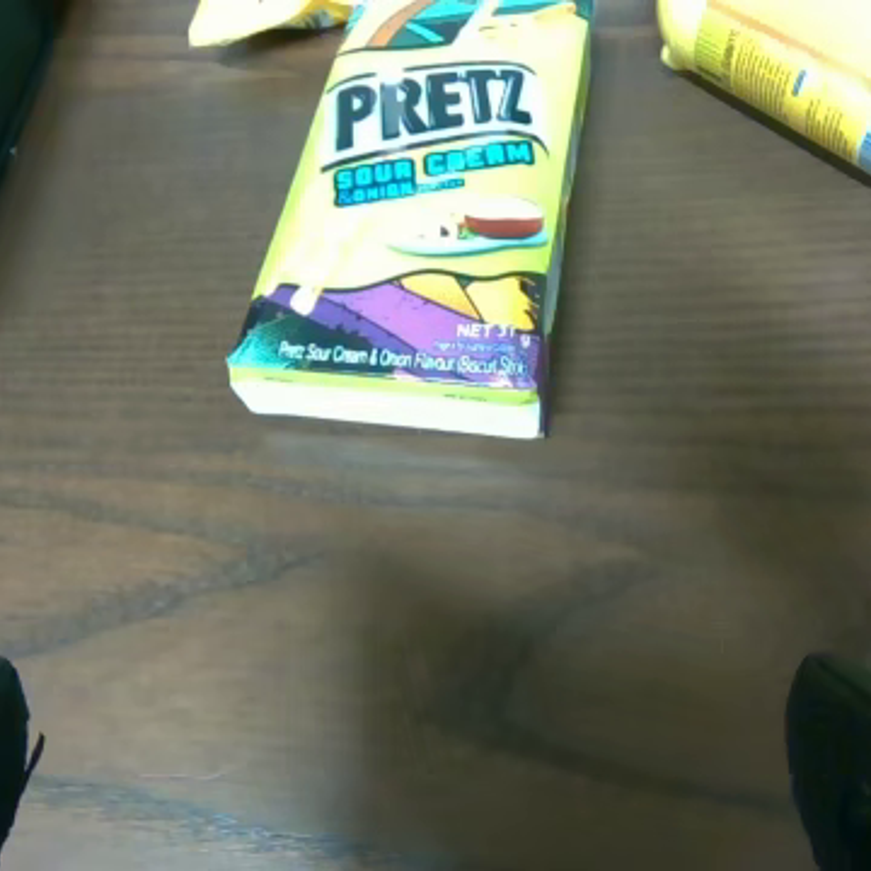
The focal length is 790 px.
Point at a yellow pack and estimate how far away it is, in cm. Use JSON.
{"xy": [405, 301], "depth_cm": 18.9}
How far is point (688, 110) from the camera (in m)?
0.245
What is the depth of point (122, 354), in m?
0.230
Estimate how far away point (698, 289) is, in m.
0.214
